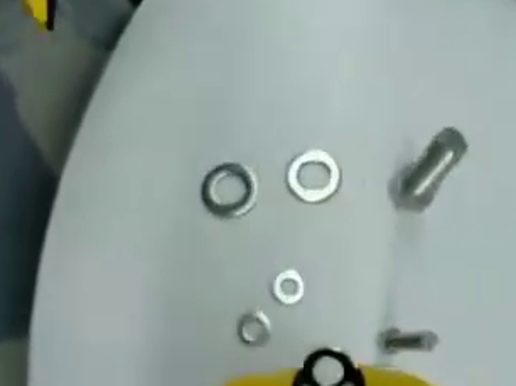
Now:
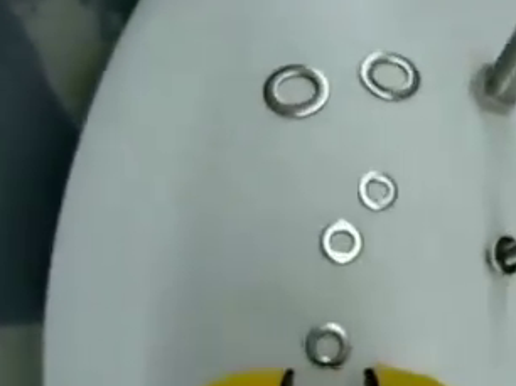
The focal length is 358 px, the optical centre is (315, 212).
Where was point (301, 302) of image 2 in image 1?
[223, 373]
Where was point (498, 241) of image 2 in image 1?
[388, 330]
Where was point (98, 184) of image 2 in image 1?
[68, 261]
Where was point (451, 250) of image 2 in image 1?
[348, 338]
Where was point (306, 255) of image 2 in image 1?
[228, 337]
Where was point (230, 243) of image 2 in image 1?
[171, 323]
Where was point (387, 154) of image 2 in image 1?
[302, 253]
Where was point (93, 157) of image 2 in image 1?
[63, 236]
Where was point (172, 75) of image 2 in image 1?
[127, 163]
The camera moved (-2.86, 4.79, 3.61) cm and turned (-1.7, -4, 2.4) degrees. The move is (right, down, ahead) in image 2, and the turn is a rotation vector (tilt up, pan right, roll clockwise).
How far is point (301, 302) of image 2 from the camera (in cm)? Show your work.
Match in image 1: (223, 373)
Lens distortion: too large to triangulate
Depth ≈ 15.2 cm
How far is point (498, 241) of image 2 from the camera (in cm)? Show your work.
Match in image 1: (388, 330)
Lens distortion: too large to triangulate
Depth ≈ 15.9 cm
